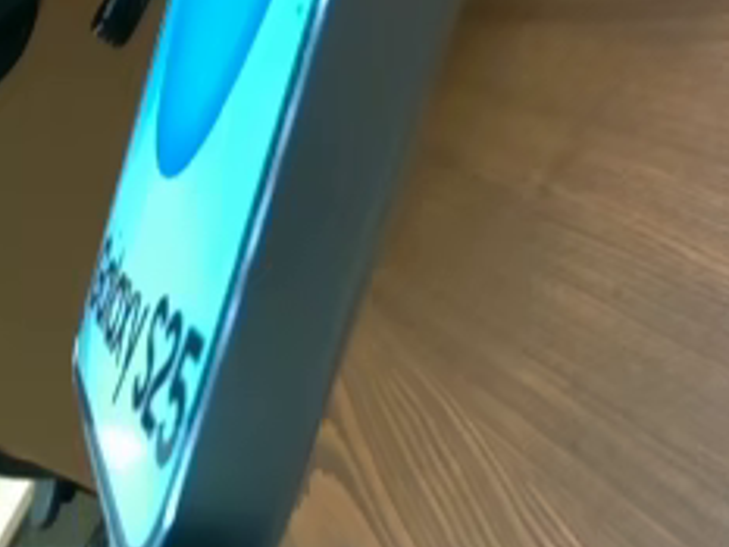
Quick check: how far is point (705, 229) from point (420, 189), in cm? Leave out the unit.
28.8
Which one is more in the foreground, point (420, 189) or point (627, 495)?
point (627, 495)
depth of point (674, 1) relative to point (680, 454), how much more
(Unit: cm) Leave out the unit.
15.9
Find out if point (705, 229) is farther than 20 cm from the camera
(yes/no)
Yes
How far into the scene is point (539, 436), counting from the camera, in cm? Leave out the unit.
52.0
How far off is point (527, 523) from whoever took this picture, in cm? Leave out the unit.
49.7
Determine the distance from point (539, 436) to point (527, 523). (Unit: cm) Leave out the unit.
4.5
